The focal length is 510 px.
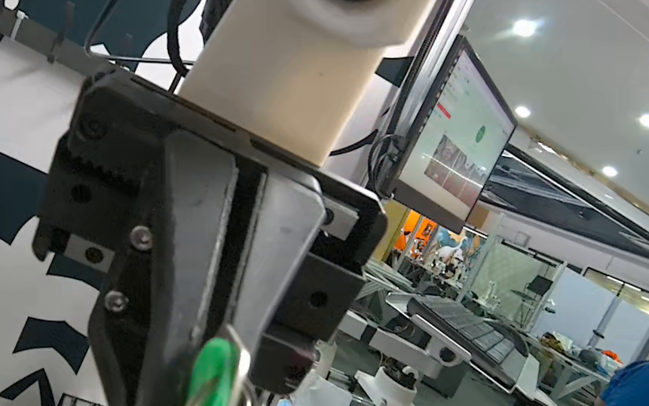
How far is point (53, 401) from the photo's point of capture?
70.9 cm

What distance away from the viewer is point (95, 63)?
62.6cm

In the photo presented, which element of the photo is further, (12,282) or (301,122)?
(12,282)

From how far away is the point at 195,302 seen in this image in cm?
9.4

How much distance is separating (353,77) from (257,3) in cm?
3.1

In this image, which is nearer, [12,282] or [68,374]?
[12,282]

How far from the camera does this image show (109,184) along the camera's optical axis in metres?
0.14

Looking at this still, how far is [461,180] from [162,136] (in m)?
0.74

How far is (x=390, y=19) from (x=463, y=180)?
74.0cm

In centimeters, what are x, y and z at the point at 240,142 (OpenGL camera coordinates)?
(-2.4, 1.6, -13.8)

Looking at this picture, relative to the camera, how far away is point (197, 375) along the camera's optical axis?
8.3 centimetres

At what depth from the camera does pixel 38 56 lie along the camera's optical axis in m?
0.62

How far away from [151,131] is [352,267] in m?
0.08

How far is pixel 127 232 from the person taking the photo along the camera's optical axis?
13.1 cm

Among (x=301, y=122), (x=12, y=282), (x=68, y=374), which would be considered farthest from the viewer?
(x=68, y=374)

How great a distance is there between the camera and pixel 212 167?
0.389ft

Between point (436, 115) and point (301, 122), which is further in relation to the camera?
point (436, 115)

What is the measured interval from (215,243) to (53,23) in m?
0.65

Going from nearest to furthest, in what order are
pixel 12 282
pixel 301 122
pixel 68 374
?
pixel 301 122
pixel 12 282
pixel 68 374

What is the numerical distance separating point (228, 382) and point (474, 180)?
2.699 feet

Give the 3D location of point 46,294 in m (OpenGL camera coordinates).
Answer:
(-0.404, -0.124, -0.677)

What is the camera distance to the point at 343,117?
0.483 feet

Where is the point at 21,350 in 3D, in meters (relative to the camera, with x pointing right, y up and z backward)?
(-0.445, -0.202, -0.678)
